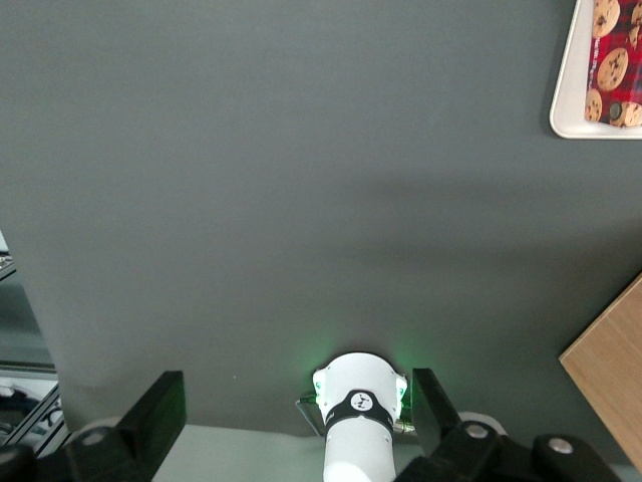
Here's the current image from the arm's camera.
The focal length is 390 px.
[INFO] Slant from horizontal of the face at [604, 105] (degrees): 57
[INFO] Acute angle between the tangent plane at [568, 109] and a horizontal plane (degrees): 1
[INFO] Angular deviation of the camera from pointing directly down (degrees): 27
